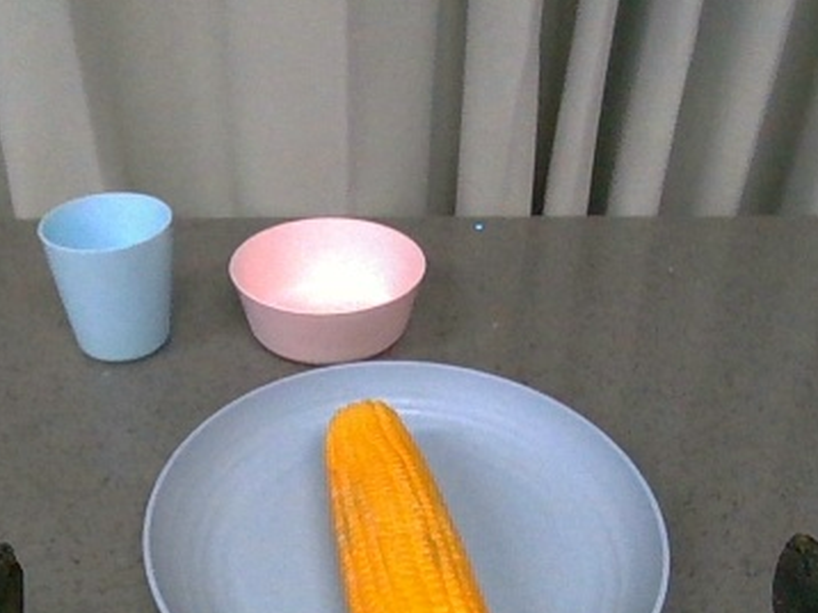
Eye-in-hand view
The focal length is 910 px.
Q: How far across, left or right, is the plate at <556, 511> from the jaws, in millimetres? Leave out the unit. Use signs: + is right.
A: +100
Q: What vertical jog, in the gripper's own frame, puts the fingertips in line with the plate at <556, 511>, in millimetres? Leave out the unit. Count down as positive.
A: +201
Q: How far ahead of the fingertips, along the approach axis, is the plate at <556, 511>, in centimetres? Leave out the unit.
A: 25.4
